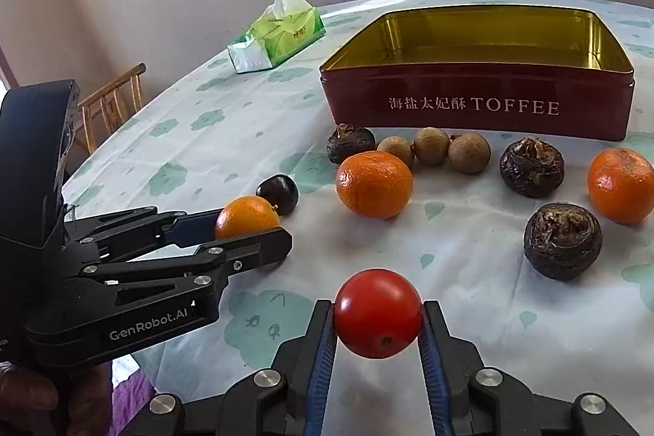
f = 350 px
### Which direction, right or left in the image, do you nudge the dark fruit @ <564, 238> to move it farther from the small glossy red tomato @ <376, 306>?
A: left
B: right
B

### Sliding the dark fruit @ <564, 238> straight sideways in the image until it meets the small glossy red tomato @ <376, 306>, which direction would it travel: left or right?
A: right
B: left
B

